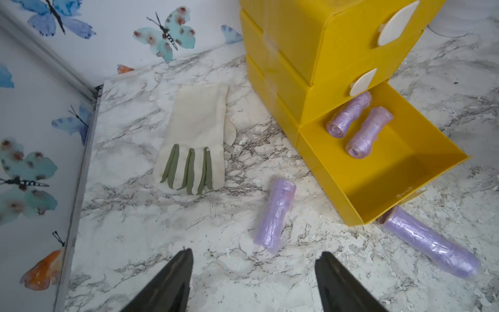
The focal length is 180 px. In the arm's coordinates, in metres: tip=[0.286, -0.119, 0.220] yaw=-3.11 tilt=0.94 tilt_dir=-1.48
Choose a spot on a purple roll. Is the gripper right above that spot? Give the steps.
Purple roll: pixel (454, 259)
Spot straight below the gripper: (263, 255)
Gap right in the picture ≈ 0.251 m
Gap up in the picture ≈ -0.006 m
Picture right, in the arm's axes = (cos(yaw), sin(yaw)) = (cos(-3.11), sin(-3.11)) = (-1.000, -0.032)
Picture up, in the arm's axes = (-sin(yaw), cos(yaw)) = (0.032, -1.000)
Move = gap right × picture right + gap up × picture up = 0.251 × (-1.000, -0.032) + (-0.006) × (0.032, -1.000) = (-0.251, -0.002) m
Target = tip + move = (0.286, -0.119) + (-0.251, -0.002) = (0.035, -0.121) m
Length of the move = √((-0.251)² + (-0.002)²) = 0.251 m
Lined up (within 0.02 m)? 0.251 ≥ 0.02, so no
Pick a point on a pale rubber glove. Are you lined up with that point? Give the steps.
Pale rubber glove: pixel (189, 166)
Spot straight below the gripper: (263, 255)
Gap right in the picture ≈ -0.140 m
Gap up in the picture ≈ 0.149 m
Picture right, in the arm's axes = (cos(yaw), sin(yaw)) = (cos(-3.11), sin(-3.11)) = (-1.000, -0.032)
Picture up, in the arm's axes = (-sin(yaw), cos(yaw)) = (0.032, -1.000)
Move = gap right × picture right + gap up × picture up = -0.140 × (-1.000, -0.032) + 0.149 × (0.032, -1.000) = (0.145, -0.145) m
Target = tip + move = (0.286, -0.119) + (0.145, -0.145) = (0.431, -0.264) m
Length of the move = √(0.145² + (-0.145)²) = 0.205 m
Lined up (within 0.02 m)? 0.205 ≥ 0.02, so no
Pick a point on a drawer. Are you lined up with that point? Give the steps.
Drawer: pixel (364, 185)
Spot straight below the gripper: (263, 255)
Gap right in the picture ≈ 0.178 m
Gap up in the picture ≈ 0.099 m
Picture right, in the arm's axes = (cos(yaw), sin(yaw)) = (cos(-3.11), sin(-3.11)) = (-1.000, -0.032)
Picture up, in the arm's axes = (-sin(yaw), cos(yaw)) = (0.032, -1.000)
Move = gap right × picture right + gap up × picture up = 0.178 × (-1.000, -0.032) + 0.099 × (0.032, -1.000) = (-0.175, -0.105) m
Target = tip + move = (0.286, -0.119) + (-0.175, -0.105) = (0.111, -0.224) m
Length of the move = √((-0.175)² + (-0.105)²) = 0.204 m
Lined up (within 0.02 m)? 0.204 ≥ 0.02, so no
